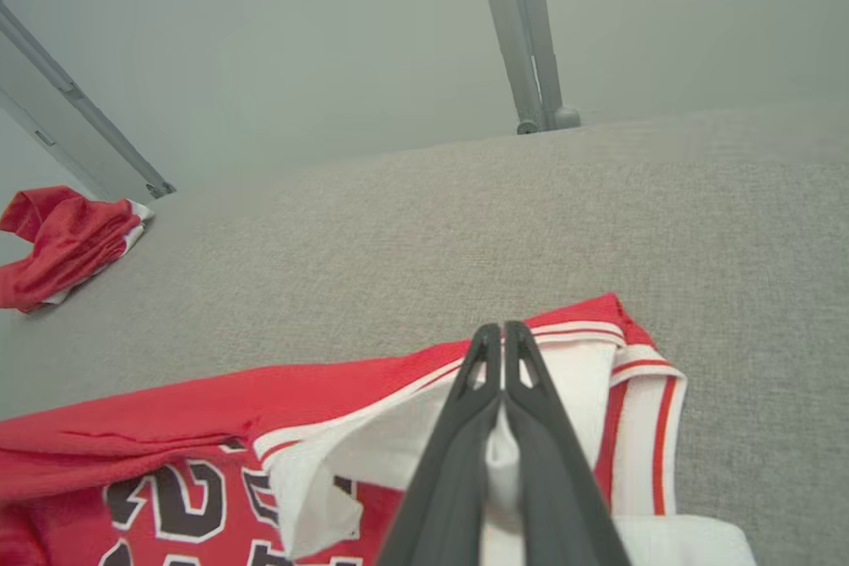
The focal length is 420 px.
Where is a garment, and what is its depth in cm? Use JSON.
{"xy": [84, 231], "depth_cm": 41.0}
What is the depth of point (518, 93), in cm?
59.0
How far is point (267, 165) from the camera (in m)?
0.847
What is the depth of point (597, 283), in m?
0.214
